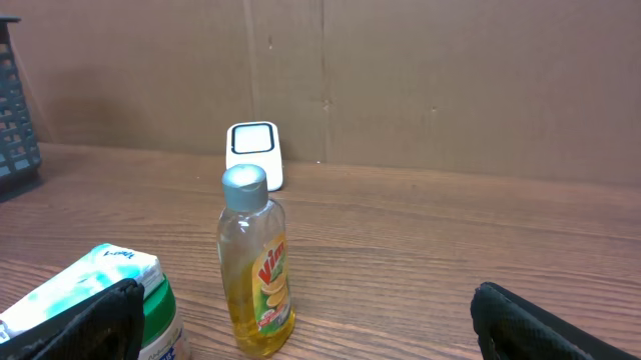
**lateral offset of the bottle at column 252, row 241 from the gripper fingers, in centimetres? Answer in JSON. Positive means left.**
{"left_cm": 4.7}

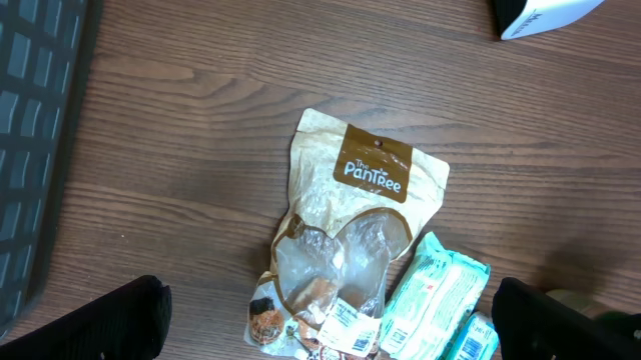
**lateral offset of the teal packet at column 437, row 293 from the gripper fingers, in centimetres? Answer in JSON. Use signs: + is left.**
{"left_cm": -10.8}

